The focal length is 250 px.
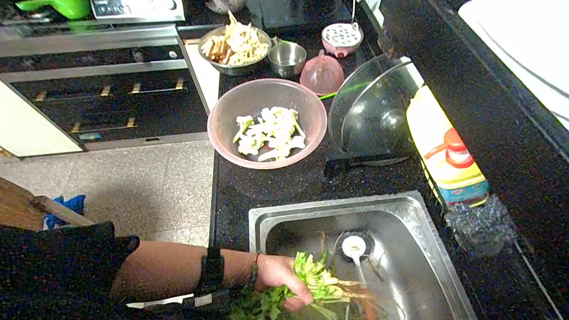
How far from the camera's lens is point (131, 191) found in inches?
61.87

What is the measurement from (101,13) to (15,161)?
1.28m

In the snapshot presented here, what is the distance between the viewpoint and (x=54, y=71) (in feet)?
3.99

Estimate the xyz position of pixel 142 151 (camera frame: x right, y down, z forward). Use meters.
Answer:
(-0.964, -0.058, 1.729)

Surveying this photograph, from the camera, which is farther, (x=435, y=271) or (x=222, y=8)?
(x=222, y=8)

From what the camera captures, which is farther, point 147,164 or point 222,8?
point 147,164

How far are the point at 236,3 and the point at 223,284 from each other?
43.94 inches

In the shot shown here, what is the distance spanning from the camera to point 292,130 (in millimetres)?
713

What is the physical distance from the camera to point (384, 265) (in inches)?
28.16

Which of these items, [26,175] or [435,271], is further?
[26,175]

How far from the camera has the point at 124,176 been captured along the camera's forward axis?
5.312ft

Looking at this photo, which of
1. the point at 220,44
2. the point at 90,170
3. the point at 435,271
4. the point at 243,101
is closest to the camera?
the point at 435,271

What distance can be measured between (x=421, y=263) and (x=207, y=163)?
4.333 ft

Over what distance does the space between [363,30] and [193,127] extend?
3.945ft

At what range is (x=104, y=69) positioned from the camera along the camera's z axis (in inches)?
47.77

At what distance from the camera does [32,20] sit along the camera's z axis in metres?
1.17

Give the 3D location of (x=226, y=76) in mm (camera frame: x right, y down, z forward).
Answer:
(-194, -283, 850)

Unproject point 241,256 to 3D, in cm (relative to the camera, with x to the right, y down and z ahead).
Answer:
(-7.5, 16.7, 43.4)

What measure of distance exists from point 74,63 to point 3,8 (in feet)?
1.09

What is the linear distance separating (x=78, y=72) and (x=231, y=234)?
4.041ft

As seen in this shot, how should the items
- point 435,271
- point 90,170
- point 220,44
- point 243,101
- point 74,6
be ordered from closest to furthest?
point 435,271 < point 243,101 < point 220,44 < point 74,6 < point 90,170

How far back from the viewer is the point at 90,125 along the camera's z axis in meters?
1.51

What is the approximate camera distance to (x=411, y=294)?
26.38 inches
